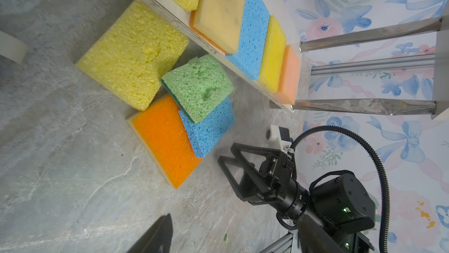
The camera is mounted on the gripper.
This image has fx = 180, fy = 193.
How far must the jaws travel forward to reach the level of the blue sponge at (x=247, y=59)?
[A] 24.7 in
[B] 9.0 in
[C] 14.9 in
[B]

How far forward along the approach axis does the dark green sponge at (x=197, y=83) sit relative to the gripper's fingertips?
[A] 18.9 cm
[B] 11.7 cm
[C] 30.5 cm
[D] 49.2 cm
[A]

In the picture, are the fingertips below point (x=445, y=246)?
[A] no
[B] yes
[A]

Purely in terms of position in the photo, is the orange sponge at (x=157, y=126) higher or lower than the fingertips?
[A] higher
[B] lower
[A]

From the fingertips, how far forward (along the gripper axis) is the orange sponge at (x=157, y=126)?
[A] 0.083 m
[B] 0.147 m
[B]

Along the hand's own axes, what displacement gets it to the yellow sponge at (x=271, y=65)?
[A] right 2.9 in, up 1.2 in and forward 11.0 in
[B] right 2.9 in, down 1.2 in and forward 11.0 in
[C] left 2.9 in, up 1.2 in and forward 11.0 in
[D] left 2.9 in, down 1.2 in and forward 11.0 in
[A]

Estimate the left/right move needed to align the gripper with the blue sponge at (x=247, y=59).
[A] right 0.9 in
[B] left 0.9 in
[A]

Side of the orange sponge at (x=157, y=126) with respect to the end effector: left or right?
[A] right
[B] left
[B]

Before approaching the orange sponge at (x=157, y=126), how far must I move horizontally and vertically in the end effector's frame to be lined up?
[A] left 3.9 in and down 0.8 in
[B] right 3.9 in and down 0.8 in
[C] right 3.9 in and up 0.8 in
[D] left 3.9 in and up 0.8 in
[A]

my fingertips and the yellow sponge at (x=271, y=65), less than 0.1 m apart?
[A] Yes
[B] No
[B]

